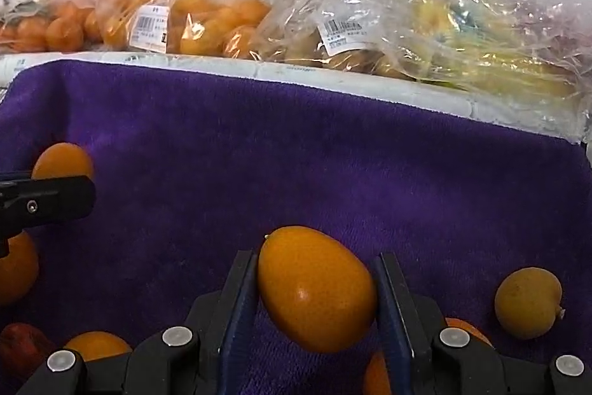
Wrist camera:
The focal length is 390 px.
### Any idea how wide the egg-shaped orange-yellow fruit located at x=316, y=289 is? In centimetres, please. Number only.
3.9

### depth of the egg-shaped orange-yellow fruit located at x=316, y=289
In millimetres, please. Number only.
99

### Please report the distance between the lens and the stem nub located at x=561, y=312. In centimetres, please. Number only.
11.6

